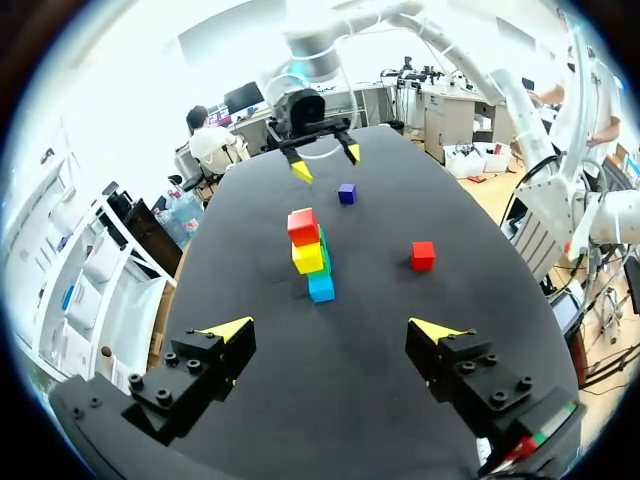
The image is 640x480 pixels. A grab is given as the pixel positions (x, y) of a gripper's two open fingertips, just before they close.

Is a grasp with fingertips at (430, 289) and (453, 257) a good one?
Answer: No

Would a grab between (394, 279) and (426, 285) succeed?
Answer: No

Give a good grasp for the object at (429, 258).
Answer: [[404, 259], [437, 259]]

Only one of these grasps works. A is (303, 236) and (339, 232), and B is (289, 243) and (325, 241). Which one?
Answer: B

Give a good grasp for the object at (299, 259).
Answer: [[285, 246], [329, 239]]

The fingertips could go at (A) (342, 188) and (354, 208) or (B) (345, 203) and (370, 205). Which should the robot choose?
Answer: A

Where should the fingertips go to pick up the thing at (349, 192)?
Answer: [[336, 196], [360, 198]]

